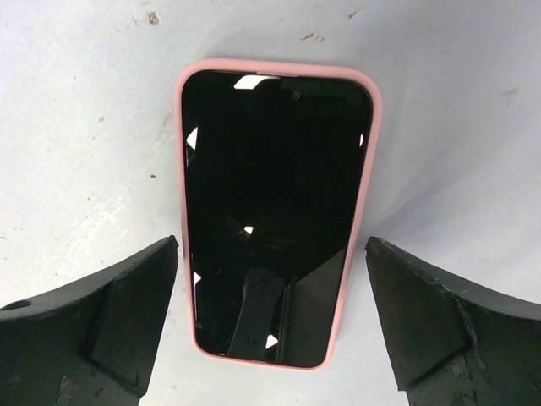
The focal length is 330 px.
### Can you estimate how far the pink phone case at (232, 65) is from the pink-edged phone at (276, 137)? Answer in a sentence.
The distance of the pink-edged phone at (276, 137) from the pink phone case at (232, 65) is about 3.1 cm.

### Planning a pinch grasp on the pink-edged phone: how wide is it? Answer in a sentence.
The width across the pink-edged phone works out to 7.7 cm.

